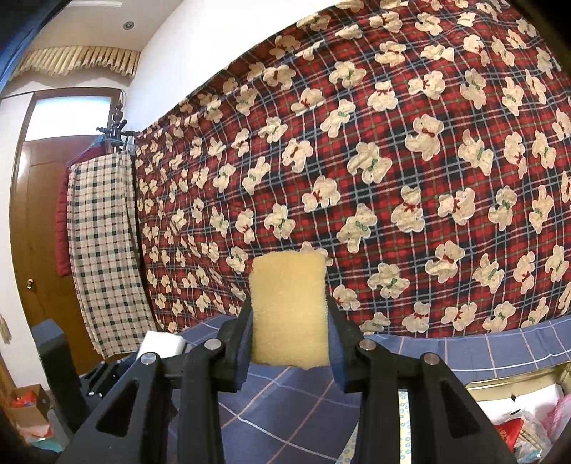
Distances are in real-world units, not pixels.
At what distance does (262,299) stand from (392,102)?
37.5 centimetres

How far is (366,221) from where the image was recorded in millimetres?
355

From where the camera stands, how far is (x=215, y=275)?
2.049 ft

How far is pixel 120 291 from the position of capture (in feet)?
2.565

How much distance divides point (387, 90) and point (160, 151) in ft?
2.648

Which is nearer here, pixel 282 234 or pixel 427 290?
pixel 427 290

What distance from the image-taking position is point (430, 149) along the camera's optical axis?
271 millimetres

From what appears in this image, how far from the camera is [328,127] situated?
36.0 cm

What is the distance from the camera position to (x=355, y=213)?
363mm

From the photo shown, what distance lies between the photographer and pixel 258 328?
105 mm

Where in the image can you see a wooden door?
(39, 232)

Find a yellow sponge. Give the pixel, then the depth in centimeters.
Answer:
(289, 303), 10.7 centimeters

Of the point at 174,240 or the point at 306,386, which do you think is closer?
the point at 306,386

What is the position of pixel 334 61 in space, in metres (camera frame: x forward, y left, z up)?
(0.324, -0.094, 0.380)

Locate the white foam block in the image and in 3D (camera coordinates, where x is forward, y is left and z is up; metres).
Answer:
[162,344], at (0.193, 0.136, -0.108)

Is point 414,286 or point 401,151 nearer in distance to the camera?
point 401,151

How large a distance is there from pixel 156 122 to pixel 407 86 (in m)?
0.903

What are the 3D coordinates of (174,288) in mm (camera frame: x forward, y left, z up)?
(802, 467, -176)

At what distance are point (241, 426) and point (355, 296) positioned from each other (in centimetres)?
30.3

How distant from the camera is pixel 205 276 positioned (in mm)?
688
